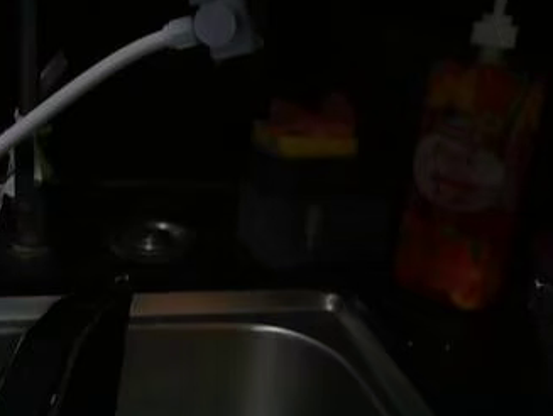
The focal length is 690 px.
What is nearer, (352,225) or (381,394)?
(381,394)

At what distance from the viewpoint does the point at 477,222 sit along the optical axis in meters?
0.535

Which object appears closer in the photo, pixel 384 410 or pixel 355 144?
pixel 384 410

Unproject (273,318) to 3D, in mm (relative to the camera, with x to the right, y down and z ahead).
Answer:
(-3, 93, 573)

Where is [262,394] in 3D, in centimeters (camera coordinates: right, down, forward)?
(-1.2, 15.6, 57.1)

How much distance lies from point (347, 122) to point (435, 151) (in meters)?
0.085

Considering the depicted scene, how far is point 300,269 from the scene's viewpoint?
60.6 cm

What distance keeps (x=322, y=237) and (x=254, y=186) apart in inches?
2.94

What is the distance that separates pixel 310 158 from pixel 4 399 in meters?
0.510

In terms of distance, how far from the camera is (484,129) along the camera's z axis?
515 mm

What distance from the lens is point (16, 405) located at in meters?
0.073

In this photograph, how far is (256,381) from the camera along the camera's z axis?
56.9 centimetres

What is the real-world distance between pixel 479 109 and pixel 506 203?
0.078 m

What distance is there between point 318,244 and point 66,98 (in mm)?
260

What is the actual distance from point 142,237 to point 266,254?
4.34 inches

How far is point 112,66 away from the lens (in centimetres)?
43.7

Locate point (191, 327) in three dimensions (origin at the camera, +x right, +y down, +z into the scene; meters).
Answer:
(-0.069, 0.096, 0.547)

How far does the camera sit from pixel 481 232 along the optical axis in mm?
537

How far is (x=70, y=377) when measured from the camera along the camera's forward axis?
3.07 inches

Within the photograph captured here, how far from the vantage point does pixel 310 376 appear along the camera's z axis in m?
0.554

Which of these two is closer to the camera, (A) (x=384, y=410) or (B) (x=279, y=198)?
(A) (x=384, y=410)
